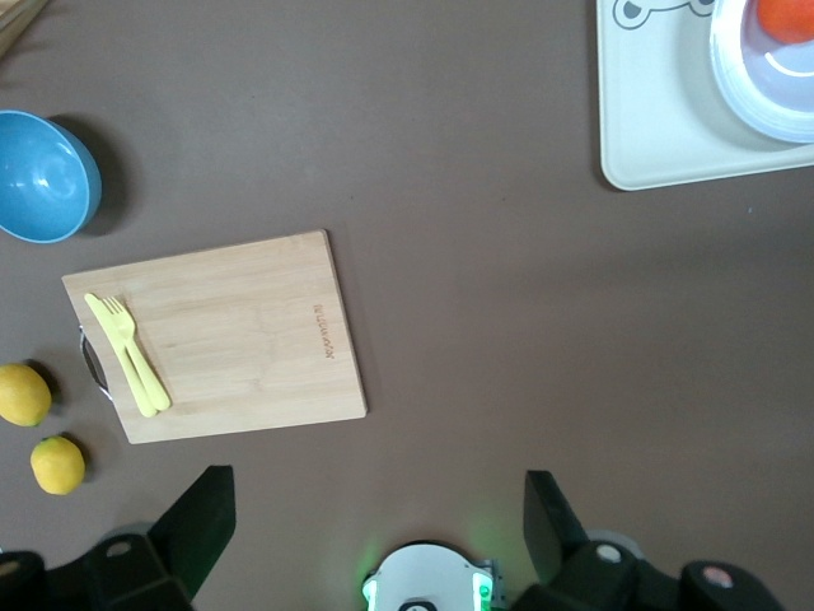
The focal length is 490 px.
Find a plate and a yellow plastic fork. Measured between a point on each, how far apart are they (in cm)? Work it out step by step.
Plate: pixel (765, 75), depth: about 48.1 cm
Yellow plastic fork: pixel (125, 325), depth: about 59.6 cm
Difference across the image: about 73.9 cm
Depth difference = 59.6 - 48.1 = 11.5 cm
Total distance = sqrt(difference across the image^2 + depth difference^2) = sqrt(73.9^2 + 11.5^2) = 74.8 cm
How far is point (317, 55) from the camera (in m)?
0.50
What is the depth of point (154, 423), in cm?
64.7
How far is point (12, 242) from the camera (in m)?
0.59
